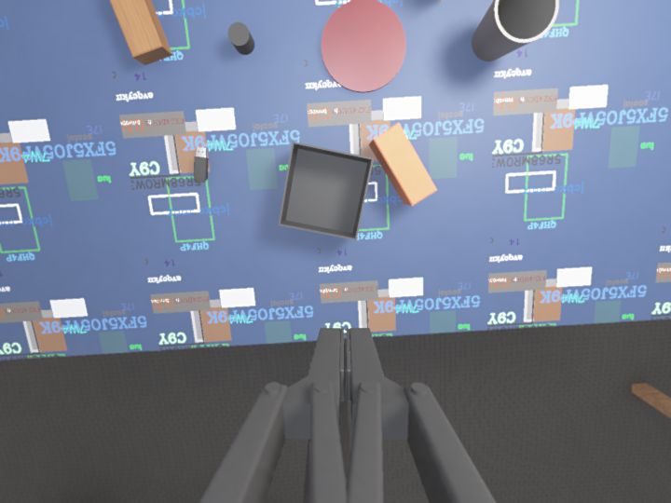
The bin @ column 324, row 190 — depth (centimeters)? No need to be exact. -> Roughly 44 cm
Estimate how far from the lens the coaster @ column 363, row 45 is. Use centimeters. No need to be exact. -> Roughly 40 cm
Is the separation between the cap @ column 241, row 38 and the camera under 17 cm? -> No
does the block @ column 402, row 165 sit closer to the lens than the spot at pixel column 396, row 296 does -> Yes
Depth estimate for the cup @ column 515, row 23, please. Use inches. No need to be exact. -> Roughly 15 in
